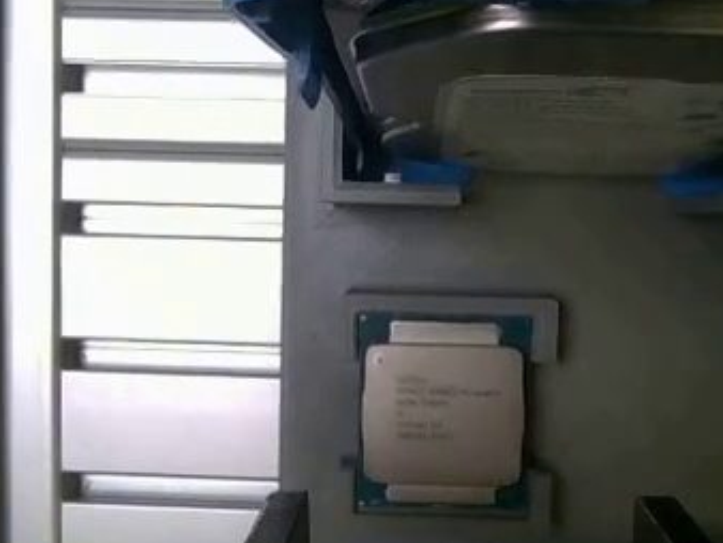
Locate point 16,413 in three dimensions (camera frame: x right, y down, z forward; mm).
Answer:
(-102, 42, 252)

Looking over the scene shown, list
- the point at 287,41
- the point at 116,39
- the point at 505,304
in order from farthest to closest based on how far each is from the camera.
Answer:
the point at 116,39, the point at 505,304, the point at 287,41

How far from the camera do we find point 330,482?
0.235 meters

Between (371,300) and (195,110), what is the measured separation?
2.96 inches

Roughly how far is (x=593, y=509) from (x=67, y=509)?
0.153m

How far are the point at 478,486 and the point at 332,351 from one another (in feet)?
0.176

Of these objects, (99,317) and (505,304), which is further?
(99,317)

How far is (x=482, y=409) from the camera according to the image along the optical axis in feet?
0.721

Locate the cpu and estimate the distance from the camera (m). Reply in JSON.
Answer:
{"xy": [443, 415], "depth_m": 0.220}

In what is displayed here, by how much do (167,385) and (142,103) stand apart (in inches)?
3.22

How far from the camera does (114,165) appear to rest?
246 millimetres

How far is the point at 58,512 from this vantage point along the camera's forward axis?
25.3cm

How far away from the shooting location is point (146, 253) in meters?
0.246

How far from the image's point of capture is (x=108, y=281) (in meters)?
0.248

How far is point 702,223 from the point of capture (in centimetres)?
22.6

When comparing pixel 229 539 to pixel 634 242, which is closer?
pixel 634 242

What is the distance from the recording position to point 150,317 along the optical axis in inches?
9.73

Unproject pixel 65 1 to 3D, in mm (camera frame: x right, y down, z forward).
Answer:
(-84, -77, 244)
